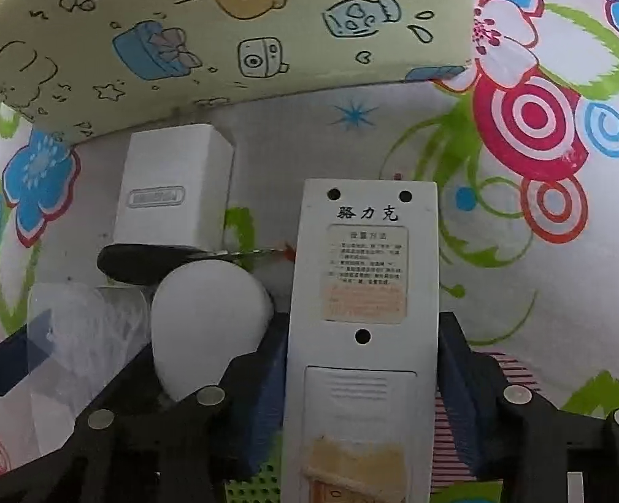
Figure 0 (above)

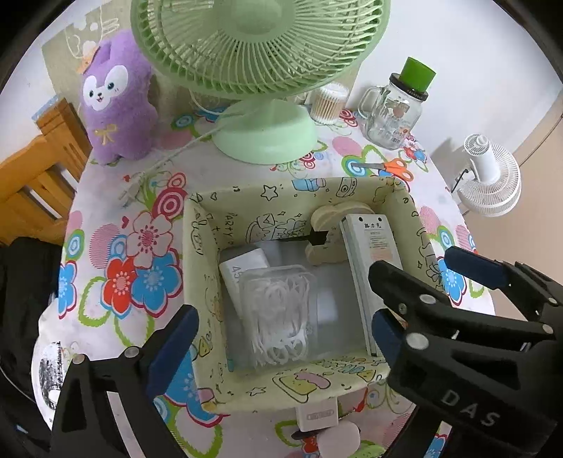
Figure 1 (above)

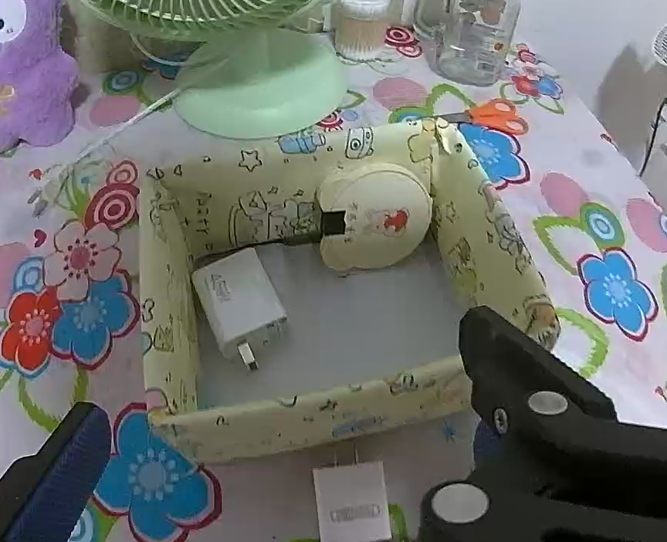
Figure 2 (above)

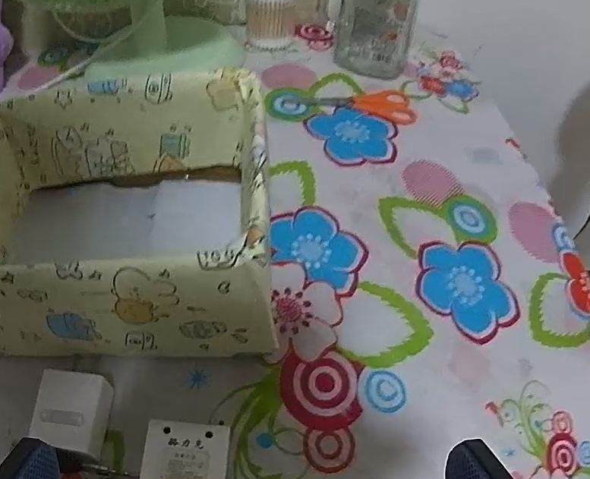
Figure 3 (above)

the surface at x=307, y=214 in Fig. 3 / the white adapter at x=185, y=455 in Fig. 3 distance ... 7.7 inches
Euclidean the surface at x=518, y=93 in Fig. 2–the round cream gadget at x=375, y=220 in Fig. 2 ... 11.6 inches
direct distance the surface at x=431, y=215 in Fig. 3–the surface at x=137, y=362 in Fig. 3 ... 9.5 inches
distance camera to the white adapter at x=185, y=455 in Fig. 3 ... 8.4 inches
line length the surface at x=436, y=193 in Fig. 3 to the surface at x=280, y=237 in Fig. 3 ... 5.5 inches
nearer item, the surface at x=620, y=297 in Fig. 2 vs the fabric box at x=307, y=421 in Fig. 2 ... the fabric box at x=307, y=421 in Fig. 2
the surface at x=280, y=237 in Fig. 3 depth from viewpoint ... 13.0 inches
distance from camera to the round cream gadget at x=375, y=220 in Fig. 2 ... 12.0 inches
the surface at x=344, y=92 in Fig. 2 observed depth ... 17.5 inches
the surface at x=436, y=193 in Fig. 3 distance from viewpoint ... 14.7 inches
